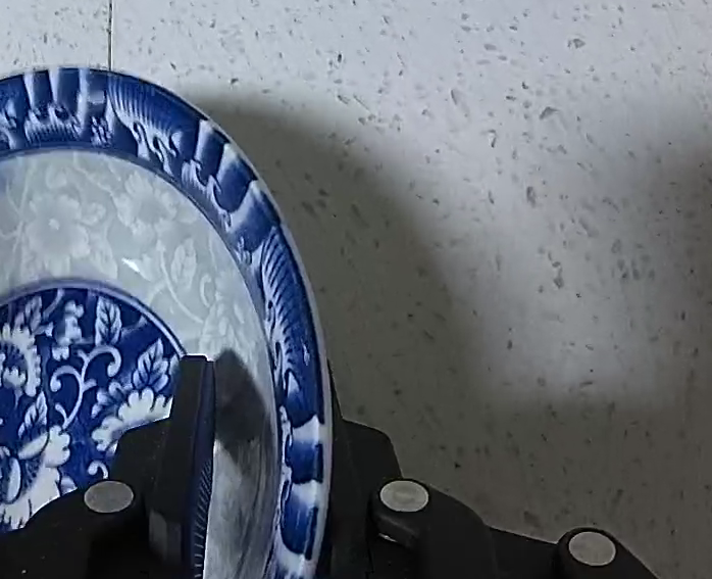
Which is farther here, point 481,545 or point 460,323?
point 460,323

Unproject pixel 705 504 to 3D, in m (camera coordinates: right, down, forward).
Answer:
(0.079, 0.049, 0.118)

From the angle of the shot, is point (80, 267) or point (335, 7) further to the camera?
point (335, 7)

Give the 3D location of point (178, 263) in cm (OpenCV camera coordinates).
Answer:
(-3.7, -0.5, 12.6)

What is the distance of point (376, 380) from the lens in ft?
0.448

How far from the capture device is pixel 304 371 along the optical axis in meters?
0.089

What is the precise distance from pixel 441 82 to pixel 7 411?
13.7 cm

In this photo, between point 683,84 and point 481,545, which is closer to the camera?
point 481,545

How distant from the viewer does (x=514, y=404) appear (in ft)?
0.427

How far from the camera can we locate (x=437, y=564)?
0.238 ft

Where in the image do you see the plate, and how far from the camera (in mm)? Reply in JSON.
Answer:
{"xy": [54, 244], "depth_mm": 135}

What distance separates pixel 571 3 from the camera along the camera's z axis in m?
0.152

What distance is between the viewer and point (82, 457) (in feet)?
0.428

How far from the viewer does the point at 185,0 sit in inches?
6.74

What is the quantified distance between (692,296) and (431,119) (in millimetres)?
76

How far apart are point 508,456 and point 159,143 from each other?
3.81 inches

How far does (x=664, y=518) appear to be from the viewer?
11.9 centimetres
